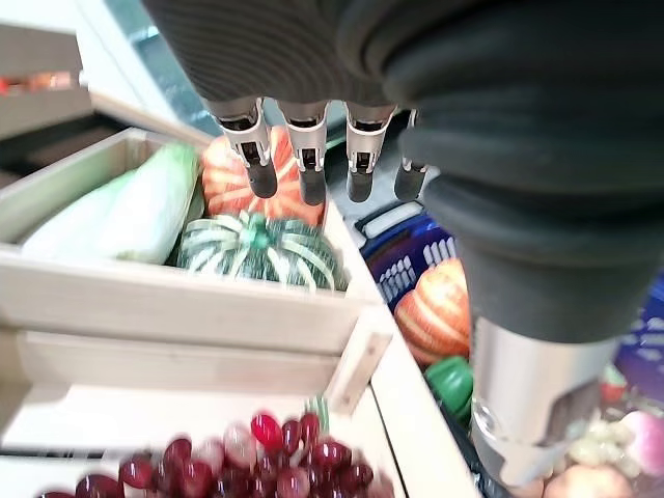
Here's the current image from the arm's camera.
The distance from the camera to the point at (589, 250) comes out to 5.1cm.
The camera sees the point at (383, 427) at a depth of 29.1cm.
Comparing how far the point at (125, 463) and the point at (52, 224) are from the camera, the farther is the point at (52, 224).
